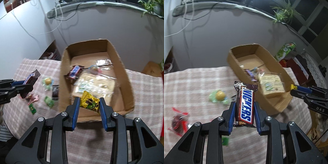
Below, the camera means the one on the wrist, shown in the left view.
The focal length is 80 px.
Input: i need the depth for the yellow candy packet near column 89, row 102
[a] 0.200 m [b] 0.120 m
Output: b
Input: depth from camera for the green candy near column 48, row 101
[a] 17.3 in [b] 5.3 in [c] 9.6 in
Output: c
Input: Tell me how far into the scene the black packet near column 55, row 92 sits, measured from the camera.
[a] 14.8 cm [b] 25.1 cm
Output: b
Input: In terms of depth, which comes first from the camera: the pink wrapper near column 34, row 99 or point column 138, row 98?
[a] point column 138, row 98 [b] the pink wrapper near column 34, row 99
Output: a
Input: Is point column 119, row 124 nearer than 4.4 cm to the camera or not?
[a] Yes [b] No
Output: b
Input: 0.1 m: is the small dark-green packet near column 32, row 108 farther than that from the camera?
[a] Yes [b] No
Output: a
